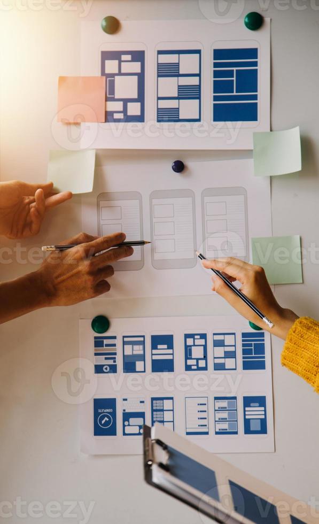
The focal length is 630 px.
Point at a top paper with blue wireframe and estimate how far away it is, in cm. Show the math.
Pixel: (179, 83)
Edges: (83, 74), (269, 85)
Apparent size = √((269 − 83)² + (85 − 74)²) = 186 px
Actual size ≈ 29.2 cm
Distance from the camera = focal length × actual size ÷ apparent size = 630 × 29.2 ÷ 186 = 98.9 cm
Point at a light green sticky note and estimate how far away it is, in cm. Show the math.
Pixel: (277, 152)
Edges: (254, 165), (300, 139)
Apparent size = √((300 − 254)² + (165 − 139)²) = 53 px
Actual size ≈ 8.2 cm
Distance from the camera = focal length × actual size ÷ apparent size = 630 × 8.2 ÷ 53 = 97.5 cm
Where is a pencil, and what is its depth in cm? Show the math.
Pixel: (73, 245)
Edges: (42, 248), (150, 242)
Apparent size = √((150 − 42)² + (248 − 242)²) = 108 px
Actual size ≈ 16.4 cm
Distance from the camera = focal length × actual size ÷ apparent size = 630 × 16.4 ÷ 108 = 95.7 cm
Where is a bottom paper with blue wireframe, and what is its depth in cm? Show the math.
Pixel: (177, 384)
Edges: (87, 378), (270, 386)
Apparent size = √((270 − 87)² + (386 − 378)²) = 183 px
Actual size ≈ 28.6 cm
Distance from the camera = focal length × actual size ÷ apparent size = 630 × 28.6 ÷ 183 = 98.5 cm
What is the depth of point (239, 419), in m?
0.979
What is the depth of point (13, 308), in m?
0.919
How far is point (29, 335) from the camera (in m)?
1.002
